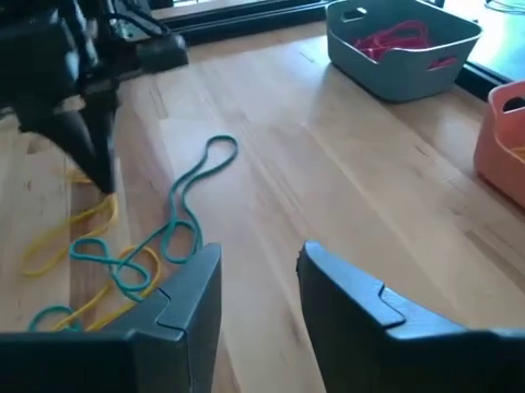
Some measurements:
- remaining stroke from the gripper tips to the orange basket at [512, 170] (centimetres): 14.0
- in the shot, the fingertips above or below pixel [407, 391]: above
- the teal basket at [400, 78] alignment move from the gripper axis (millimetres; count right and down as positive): [151, -43]
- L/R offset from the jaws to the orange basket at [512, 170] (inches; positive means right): 7.3
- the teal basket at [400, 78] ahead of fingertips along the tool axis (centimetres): 26.0
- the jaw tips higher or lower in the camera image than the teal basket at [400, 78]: lower
